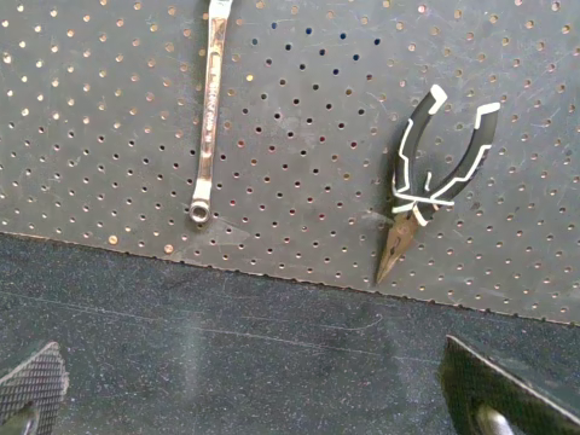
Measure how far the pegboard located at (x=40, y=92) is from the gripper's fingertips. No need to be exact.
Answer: 31 cm
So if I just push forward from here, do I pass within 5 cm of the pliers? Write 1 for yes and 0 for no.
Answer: 0
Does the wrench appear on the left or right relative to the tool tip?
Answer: left
